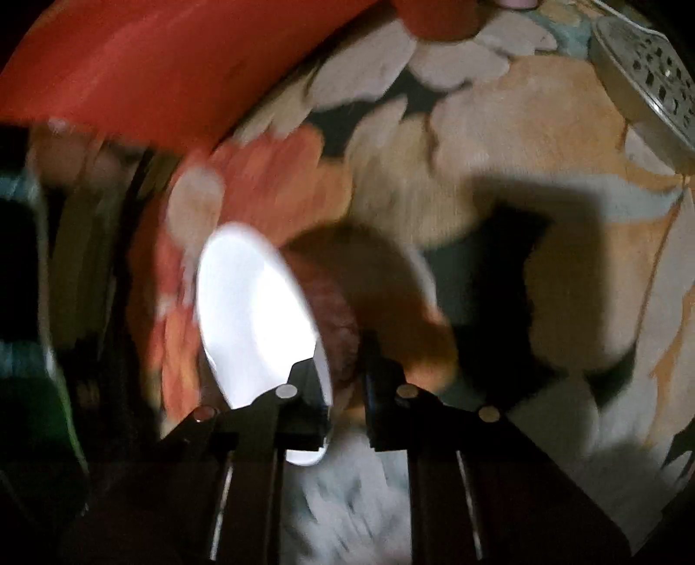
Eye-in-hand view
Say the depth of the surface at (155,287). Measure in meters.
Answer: 0.251 meters
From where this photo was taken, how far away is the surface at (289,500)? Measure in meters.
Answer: 0.166 meters
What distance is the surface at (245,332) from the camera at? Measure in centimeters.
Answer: 16.4 centimeters
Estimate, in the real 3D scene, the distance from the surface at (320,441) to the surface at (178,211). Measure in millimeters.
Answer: 262 millimeters
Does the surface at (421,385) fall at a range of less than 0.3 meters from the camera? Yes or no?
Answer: yes
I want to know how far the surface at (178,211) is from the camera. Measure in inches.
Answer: 9.3 inches
